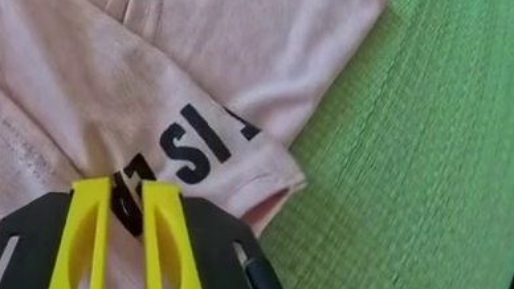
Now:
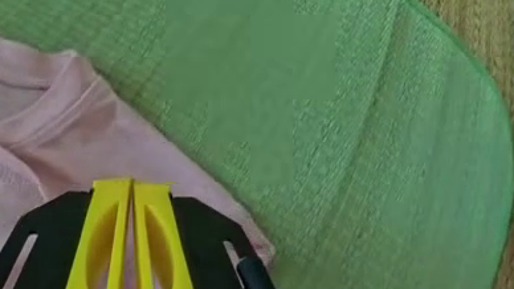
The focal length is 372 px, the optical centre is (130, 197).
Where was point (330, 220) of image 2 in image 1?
[423, 3]
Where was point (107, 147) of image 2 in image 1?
out of view
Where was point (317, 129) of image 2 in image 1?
out of view
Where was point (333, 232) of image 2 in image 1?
[426, 13]
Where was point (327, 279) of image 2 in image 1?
[428, 46]
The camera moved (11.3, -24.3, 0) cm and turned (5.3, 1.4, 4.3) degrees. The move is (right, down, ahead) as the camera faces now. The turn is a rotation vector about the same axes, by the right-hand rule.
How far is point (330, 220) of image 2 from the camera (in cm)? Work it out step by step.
Same point in image 1: (423, 3)
Lens distortion: too large to triangulate
Estimated depth ≈ 34.8 cm
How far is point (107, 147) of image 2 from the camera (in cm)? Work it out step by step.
Same point in image 1: out of view, so can't triangulate
Estimated depth ≈ 34.8 cm
